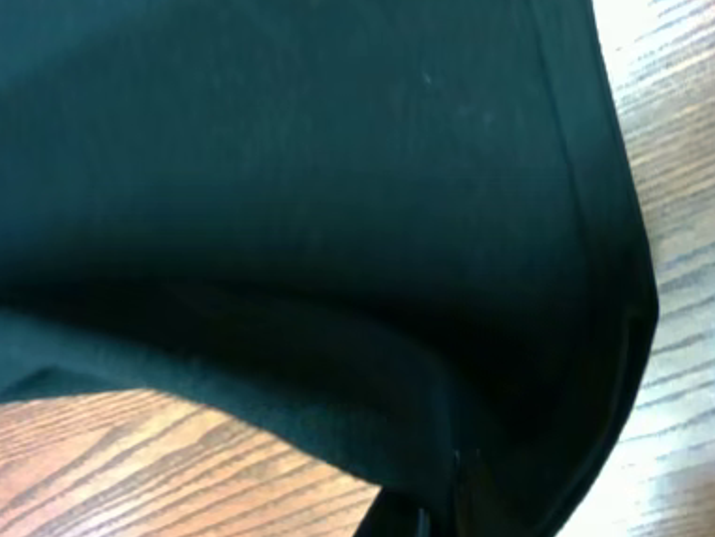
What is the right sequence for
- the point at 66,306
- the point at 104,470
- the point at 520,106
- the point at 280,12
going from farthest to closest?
the point at 104,470 → the point at 66,306 → the point at 280,12 → the point at 520,106

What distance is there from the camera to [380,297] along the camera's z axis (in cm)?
23.6

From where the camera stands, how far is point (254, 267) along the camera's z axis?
0.832 ft

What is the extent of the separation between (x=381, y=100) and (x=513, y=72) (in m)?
0.046

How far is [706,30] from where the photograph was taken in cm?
16.8

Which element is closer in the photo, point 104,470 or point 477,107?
point 477,107

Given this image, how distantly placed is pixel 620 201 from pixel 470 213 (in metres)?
0.051

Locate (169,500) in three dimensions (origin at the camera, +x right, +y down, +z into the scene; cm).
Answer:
(-9.2, 11.6, 32.1)

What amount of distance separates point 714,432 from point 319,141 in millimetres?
179

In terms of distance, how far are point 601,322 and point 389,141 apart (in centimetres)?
9.9

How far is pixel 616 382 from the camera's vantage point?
0.687 ft

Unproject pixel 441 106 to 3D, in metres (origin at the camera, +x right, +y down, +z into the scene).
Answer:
(0.029, -0.055, 0.204)

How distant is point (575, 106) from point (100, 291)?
0.709 feet

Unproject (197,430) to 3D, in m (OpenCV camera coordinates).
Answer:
(-0.073, 0.076, 0.298)

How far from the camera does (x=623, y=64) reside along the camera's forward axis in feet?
0.591

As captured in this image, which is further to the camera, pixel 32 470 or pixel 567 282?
pixel 32 470

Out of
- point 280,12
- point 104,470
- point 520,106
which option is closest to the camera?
point 520,106

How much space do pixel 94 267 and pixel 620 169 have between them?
224 mm

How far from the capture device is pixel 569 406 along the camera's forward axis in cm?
21.9

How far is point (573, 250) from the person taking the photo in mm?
204

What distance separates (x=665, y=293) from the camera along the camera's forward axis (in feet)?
0.649

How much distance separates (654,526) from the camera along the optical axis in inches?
8.98

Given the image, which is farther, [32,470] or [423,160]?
[32,470]
